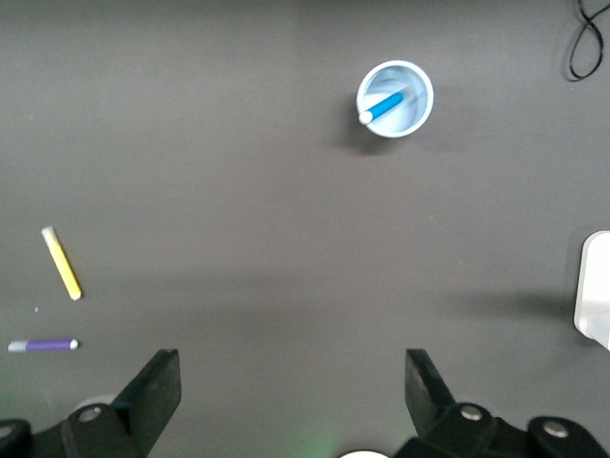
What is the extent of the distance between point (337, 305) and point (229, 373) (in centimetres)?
23.7

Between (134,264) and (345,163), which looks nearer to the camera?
(345,163)

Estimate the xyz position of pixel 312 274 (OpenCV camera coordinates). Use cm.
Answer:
(1.3, 7.4, 62.9)

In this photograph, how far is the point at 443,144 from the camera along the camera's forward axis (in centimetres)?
56.2

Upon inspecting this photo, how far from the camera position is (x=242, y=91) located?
58.0cm

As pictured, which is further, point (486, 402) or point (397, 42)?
point (486, 402)

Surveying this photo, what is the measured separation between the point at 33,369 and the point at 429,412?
33.98 inches

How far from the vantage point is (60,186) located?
0.65 metres

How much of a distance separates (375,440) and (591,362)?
1.241 ft

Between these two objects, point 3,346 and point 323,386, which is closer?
point 323,386

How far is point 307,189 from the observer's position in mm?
600

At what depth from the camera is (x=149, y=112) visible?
0.60 metres

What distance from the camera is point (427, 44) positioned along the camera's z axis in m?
0.54

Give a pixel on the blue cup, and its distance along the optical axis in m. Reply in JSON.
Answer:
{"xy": [416, 86], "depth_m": 0.488}

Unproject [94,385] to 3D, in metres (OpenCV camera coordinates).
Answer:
(-0.400, 0.297, 0.730)

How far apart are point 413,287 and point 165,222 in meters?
0.42

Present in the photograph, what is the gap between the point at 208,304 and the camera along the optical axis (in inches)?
26.13

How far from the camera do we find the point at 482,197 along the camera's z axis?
57.1 cm
